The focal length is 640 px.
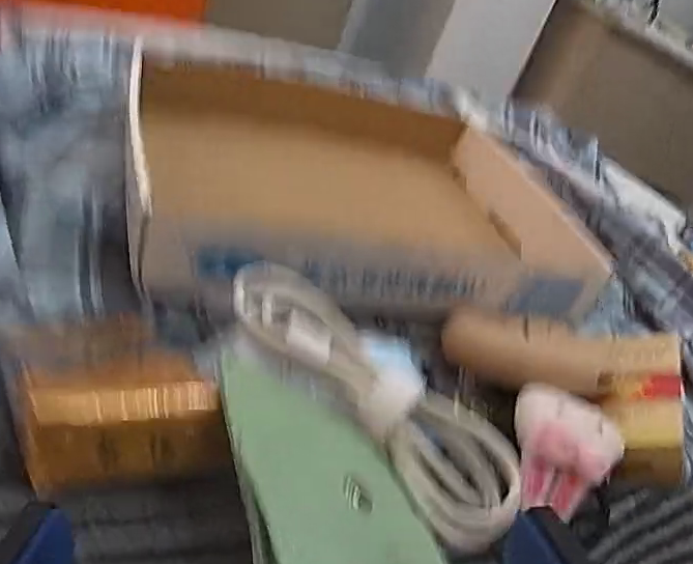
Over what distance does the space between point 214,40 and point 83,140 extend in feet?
0.722

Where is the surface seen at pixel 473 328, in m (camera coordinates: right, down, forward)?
(0.053, 0.018, 0.259)

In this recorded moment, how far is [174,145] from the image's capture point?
33.9 cm

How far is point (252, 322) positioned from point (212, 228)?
0.049m

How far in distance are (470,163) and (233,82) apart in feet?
0.565

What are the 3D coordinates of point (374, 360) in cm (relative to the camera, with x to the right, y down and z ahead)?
(1.0, 2.6, 21.4)

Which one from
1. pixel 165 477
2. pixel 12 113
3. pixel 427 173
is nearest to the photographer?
pixel 165 477

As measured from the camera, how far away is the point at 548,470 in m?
0.206

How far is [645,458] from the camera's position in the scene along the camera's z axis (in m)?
0.228

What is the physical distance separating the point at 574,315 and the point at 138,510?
0.858 feet

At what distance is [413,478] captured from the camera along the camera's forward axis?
0.182m

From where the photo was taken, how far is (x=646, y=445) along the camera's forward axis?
0.228 metres

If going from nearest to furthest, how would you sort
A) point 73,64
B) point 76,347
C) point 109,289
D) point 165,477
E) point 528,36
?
point 165,477 → point 76,347 → point 109,289 → point 73,64 → point 528,36

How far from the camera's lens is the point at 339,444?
0.167 meters

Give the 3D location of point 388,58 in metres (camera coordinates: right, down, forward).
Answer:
(0.115, -0.566, 1.547)

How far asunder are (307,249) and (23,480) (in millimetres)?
140

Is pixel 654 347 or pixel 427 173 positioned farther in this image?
pixel 427 173

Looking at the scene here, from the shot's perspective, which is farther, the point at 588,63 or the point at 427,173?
the point at 588,63

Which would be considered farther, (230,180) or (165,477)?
(230,180)

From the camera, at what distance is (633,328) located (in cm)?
38.0

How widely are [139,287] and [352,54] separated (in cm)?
163.8

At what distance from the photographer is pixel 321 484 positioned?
0.461 feet

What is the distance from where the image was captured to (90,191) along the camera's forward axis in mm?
266
